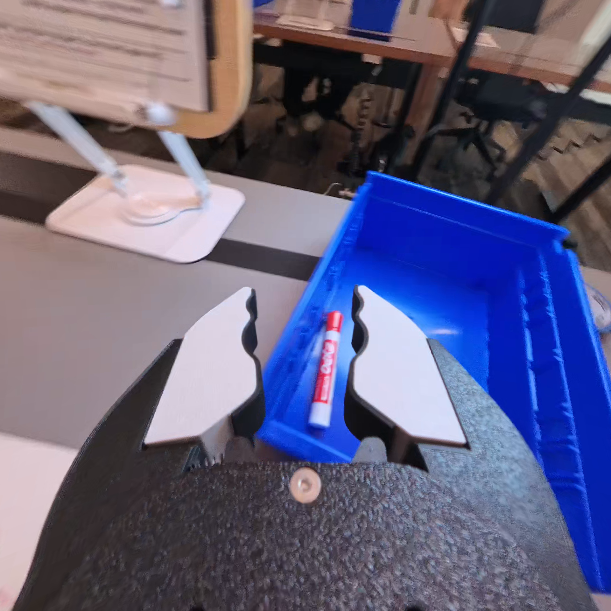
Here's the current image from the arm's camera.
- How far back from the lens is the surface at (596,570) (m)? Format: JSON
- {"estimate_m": 0.137}
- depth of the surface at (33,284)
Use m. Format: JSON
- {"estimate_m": 0.290}
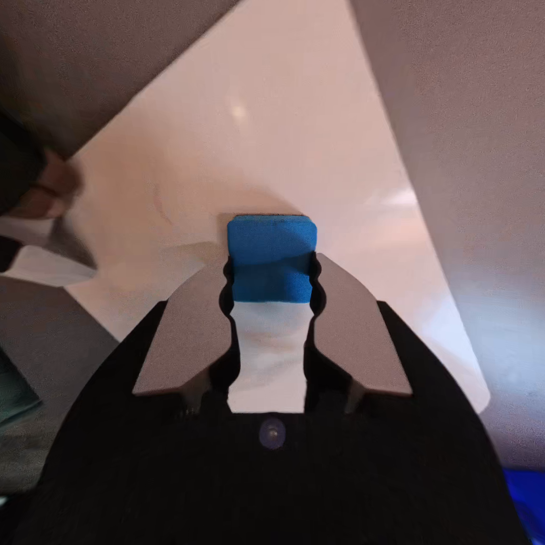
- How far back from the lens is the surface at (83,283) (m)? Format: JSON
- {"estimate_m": 0.167}
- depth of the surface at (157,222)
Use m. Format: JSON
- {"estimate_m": 0.147}
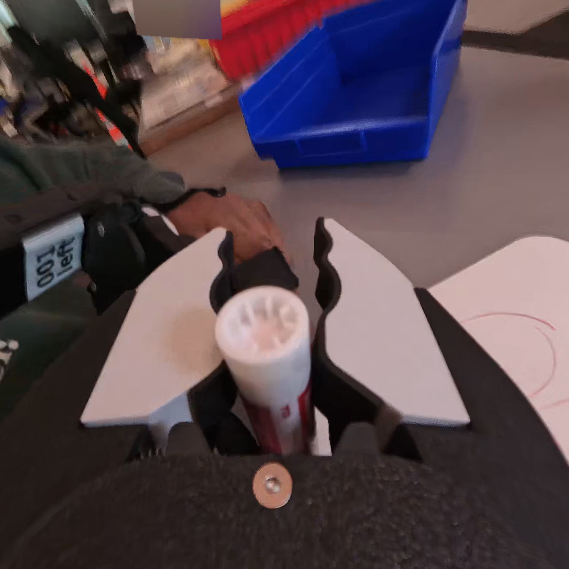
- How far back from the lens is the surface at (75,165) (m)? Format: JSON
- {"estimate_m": 0.357}
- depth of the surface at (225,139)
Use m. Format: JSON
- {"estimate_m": 0.576}
